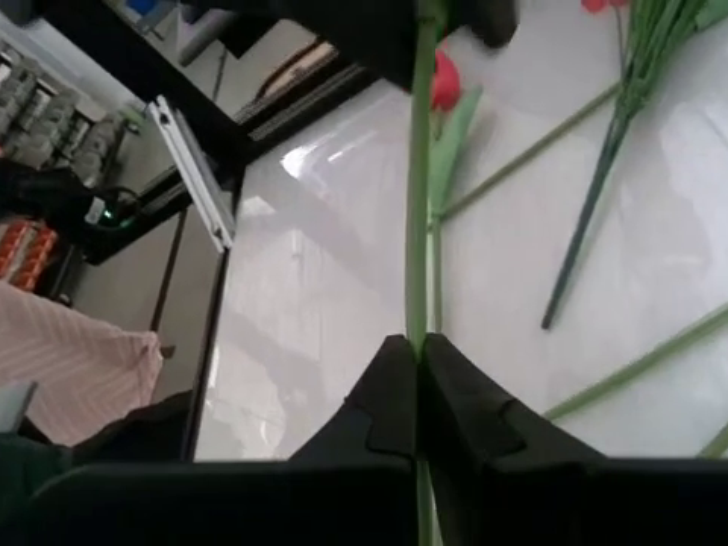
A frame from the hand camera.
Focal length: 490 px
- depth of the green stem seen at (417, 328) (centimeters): 10
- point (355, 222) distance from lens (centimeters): 36
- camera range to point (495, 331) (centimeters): 25
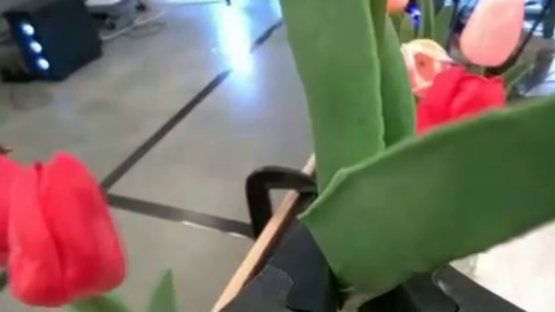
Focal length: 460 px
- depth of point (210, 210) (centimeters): 190
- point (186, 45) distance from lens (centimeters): 347
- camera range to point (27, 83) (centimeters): 321
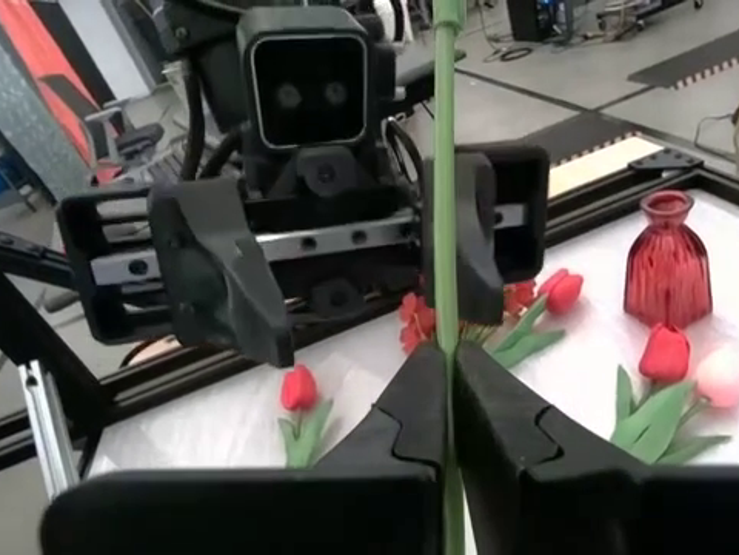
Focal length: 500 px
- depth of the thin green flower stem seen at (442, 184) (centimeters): 11
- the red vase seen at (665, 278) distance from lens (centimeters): 39
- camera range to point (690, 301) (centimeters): 39
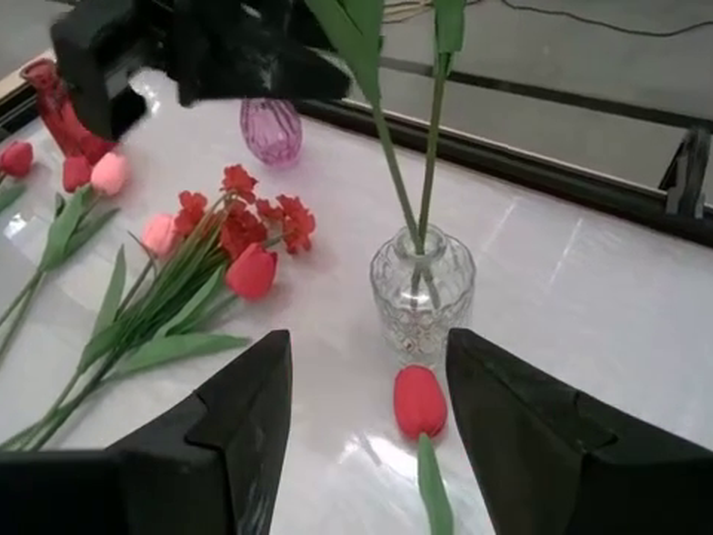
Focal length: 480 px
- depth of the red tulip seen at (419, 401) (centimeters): 30
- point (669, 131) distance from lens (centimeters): 164
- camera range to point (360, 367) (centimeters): 35
